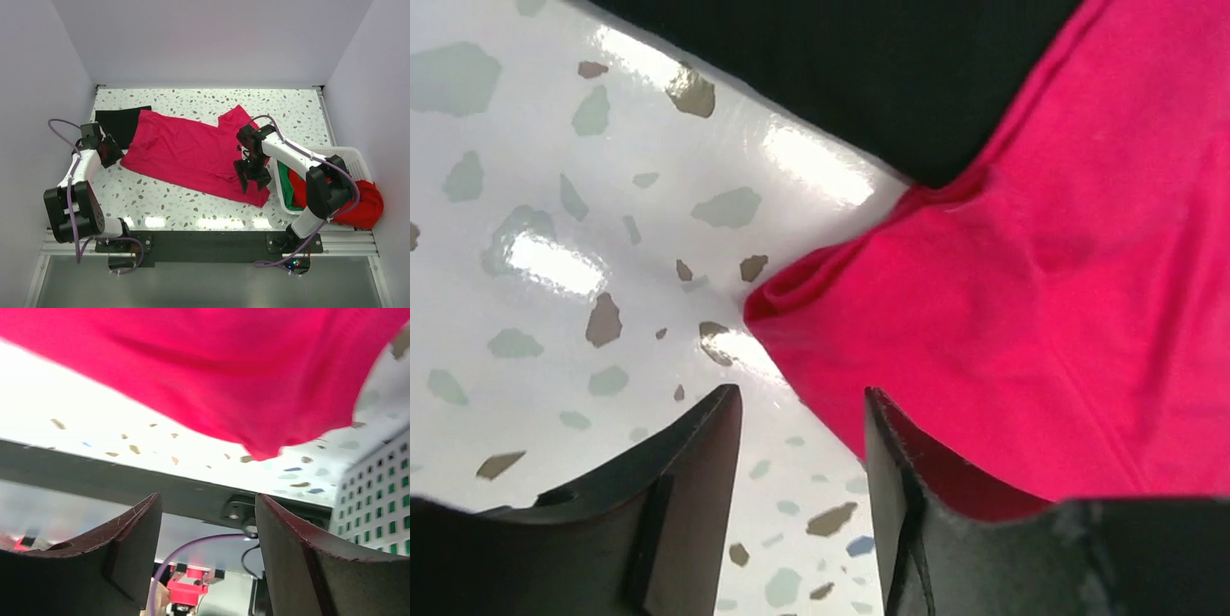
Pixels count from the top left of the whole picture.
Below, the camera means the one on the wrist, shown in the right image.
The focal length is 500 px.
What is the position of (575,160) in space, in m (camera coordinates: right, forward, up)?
(-0.084, 0.163, 0.050)

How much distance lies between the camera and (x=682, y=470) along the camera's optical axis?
8.5 cm

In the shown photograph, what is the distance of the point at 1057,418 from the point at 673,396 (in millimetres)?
187

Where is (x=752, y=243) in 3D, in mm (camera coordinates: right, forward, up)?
(-28, 188, 26)

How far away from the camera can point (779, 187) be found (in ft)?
0.60

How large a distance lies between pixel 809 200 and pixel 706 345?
68mm

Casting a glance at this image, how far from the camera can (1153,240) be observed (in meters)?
0.23

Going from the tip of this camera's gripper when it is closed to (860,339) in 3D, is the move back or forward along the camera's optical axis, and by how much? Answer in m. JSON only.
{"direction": "forward", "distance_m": 0.057}

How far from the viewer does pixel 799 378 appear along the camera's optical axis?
8.17 inches

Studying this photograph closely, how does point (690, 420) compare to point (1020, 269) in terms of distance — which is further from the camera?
point (1020, 269)

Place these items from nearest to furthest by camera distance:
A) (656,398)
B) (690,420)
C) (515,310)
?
(690,420) < (515,310) < (656,398)

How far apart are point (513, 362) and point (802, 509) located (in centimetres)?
13.7

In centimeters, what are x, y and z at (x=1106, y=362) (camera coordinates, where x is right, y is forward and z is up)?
(14.2, 25.3, -2.6)

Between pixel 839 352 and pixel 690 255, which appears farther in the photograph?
pixel 839 352

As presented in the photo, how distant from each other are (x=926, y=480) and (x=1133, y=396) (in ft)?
0.78

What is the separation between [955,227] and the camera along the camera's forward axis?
18.8 centimetres

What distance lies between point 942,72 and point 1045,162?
5.1 cm

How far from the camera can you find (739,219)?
0.603 feet

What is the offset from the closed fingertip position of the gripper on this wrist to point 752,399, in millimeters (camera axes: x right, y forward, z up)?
(-24, 60, -12)

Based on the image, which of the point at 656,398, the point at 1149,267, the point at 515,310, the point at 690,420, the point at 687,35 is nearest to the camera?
the point at 690,420

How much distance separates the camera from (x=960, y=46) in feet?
0.55

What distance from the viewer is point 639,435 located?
19.9 centimetres

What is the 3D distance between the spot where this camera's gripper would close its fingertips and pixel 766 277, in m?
0.06

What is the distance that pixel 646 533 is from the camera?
6.9 cm

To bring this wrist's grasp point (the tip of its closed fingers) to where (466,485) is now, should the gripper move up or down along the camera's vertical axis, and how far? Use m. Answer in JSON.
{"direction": "down", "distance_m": 0.041}

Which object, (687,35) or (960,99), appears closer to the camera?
(687,35)

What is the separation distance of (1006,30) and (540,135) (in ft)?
0.53
